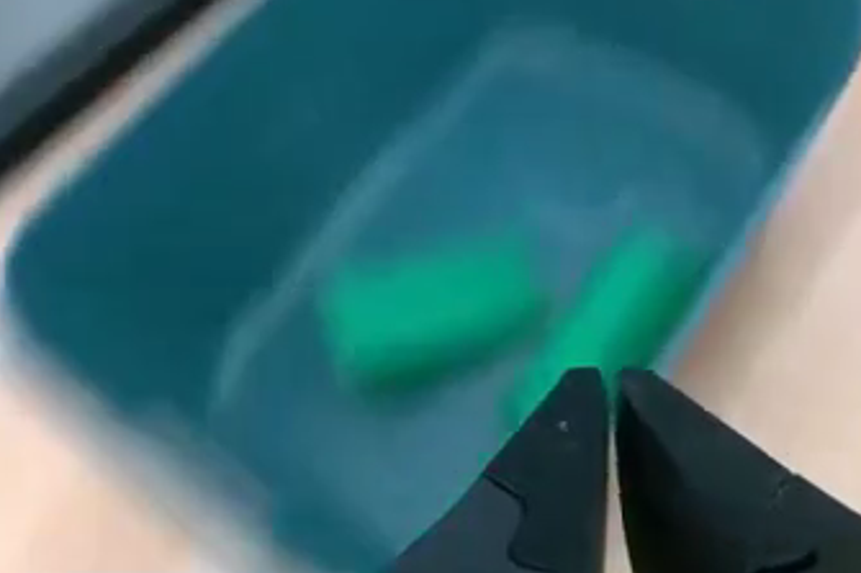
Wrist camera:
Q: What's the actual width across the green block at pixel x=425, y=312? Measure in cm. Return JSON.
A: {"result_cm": 3.6}
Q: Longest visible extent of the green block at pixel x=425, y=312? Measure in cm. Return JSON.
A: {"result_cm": 6.4}
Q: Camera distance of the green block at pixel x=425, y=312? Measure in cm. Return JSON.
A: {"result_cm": 23.6}
